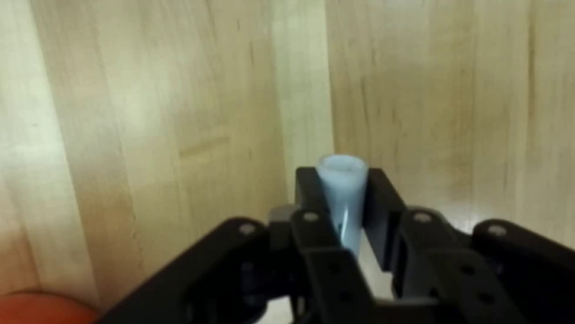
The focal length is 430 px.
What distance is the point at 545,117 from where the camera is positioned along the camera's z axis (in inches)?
9.76

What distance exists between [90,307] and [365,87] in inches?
7.31

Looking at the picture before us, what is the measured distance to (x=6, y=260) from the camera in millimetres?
215

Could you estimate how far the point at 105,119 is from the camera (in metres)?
0.205

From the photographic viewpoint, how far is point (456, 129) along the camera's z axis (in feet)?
0.787

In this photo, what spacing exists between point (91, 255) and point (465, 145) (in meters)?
0.208

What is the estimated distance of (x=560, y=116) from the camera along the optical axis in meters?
0.250

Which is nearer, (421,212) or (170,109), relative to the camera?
(421,212)

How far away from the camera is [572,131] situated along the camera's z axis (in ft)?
0.832

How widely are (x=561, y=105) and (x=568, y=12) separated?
0.161 ft

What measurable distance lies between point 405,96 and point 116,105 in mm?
146

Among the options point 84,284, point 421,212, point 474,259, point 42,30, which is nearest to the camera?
point 474,259

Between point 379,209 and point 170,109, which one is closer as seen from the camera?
point 379,209

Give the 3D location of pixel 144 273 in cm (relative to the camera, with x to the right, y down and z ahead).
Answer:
(-7.6, 5.9, 22.9)

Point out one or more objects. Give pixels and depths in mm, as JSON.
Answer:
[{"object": "round bright red cup", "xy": [21, 320], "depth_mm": 168}]

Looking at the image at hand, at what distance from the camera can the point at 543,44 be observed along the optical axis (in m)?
0.236

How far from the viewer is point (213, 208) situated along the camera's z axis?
227 mm

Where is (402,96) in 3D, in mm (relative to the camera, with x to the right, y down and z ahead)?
(60, -34, 229)
